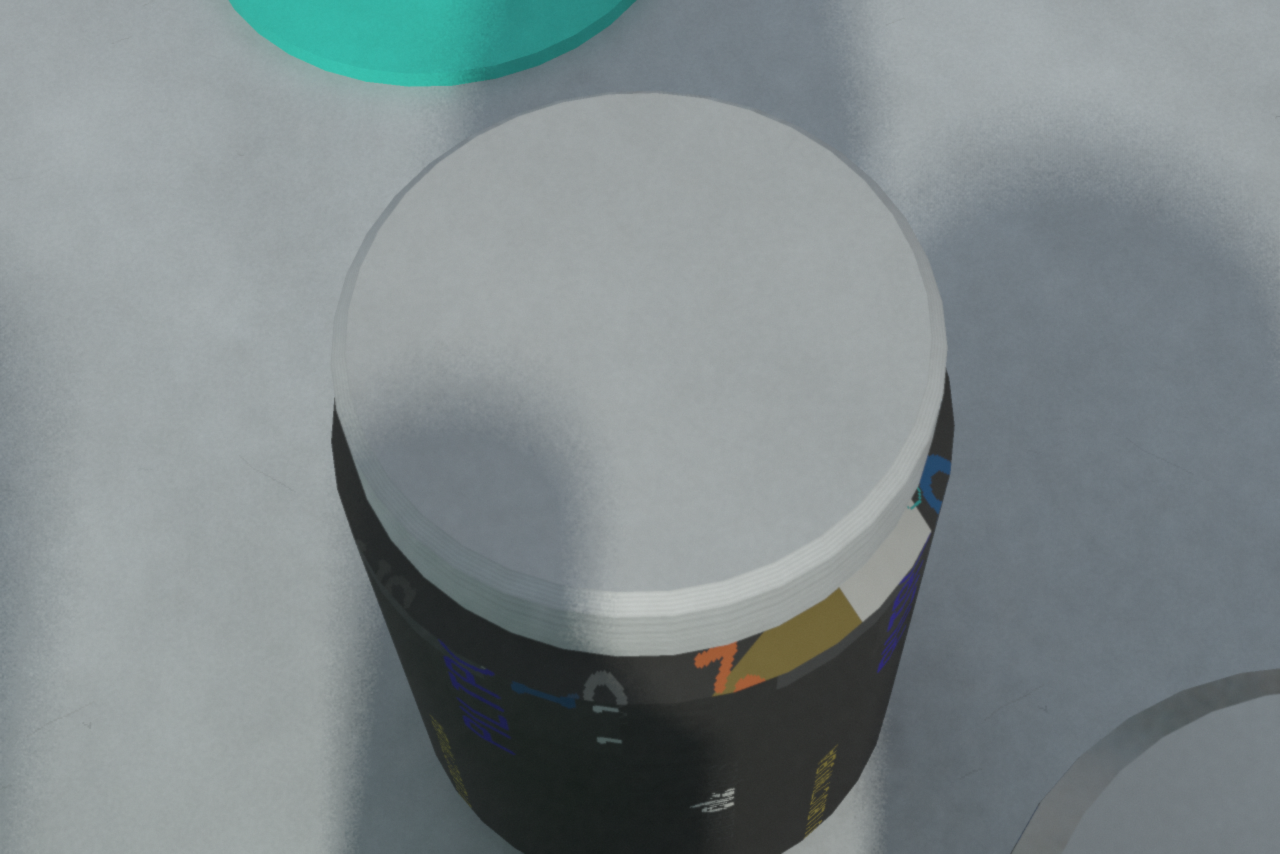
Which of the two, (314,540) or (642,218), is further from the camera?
(314,540)

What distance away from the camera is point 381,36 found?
1.187 feet

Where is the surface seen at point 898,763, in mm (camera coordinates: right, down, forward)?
(41, 54, 292)

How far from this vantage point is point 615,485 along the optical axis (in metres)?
0.198

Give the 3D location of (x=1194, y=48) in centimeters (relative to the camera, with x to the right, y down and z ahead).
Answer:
(10.9, -7.5, 36.0)

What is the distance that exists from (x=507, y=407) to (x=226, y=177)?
16.8 centimetres

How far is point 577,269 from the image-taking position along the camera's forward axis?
0.211 meters

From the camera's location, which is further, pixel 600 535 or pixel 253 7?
pixel 253 7

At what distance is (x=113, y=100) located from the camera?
36.1cm

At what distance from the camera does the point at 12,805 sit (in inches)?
11.51

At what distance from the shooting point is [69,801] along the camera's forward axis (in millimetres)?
292

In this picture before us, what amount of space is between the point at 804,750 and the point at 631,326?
0.066m

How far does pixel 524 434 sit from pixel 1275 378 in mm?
176

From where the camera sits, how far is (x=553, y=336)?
20.7cm

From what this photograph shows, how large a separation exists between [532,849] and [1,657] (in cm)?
9.8

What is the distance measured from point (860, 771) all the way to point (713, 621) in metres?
0.094

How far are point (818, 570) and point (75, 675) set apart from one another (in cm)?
15.7

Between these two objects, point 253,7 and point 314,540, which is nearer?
point 314,540

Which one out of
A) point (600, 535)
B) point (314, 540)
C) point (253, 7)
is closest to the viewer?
point (600, 535)

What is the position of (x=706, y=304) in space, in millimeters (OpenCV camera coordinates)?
(8, -14, 208)

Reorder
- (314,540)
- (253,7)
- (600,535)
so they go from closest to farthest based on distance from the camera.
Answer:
(600,535) < (314,540) < (253,7)

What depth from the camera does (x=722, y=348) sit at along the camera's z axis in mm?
206

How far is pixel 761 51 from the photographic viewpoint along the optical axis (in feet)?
1.190
